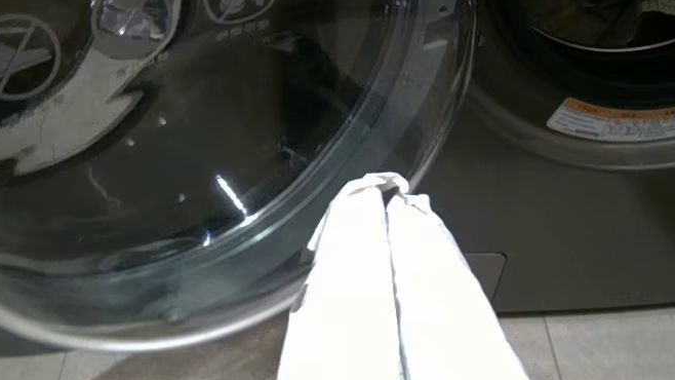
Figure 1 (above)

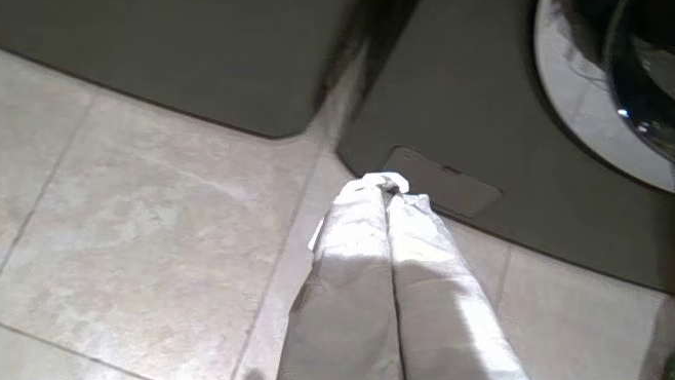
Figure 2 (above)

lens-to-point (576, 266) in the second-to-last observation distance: 0.877 metres
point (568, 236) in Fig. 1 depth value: 0.832 metres
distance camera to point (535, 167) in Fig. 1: 0.746 metres
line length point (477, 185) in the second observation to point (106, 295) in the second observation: 0.525 metres
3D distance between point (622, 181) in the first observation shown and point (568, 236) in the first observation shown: 0.098 metres
